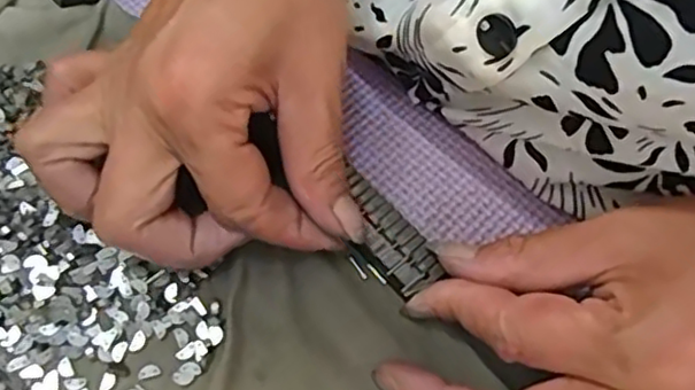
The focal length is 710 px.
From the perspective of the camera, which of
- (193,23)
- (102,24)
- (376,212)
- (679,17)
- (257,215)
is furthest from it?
(102,24)

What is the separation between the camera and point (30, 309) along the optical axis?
0.220 m

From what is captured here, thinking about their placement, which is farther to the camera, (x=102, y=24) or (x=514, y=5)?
(x=102, y=24)

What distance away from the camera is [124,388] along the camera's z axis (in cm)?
21.7

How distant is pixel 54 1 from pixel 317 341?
16.8 centimetres

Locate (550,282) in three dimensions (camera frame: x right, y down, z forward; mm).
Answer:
(61, 26, 219)

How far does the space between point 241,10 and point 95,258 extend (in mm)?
96

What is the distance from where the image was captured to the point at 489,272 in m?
0.227

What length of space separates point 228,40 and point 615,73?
0.341 feet

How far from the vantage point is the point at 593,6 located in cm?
18.0

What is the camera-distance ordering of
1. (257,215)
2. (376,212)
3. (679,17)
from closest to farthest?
(679,17)
(257,215)
(376,212)

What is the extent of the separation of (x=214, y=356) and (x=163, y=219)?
45mm

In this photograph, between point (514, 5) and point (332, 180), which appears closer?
point (514, 5)

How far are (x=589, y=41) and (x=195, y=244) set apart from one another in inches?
5.11

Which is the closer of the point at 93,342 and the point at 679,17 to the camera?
the point at 679,17

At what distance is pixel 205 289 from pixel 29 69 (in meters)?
0.112

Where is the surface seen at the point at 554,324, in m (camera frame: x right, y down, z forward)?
(0.056, 0.035, 0.197)

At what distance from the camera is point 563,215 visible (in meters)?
0.266

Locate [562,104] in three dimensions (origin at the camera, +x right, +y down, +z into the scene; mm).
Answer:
(61, -26, 203)

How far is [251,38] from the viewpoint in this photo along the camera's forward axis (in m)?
0.198

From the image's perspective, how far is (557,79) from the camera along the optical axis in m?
0.198

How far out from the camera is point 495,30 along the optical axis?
201 mm

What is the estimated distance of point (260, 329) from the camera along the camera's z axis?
23.0cm
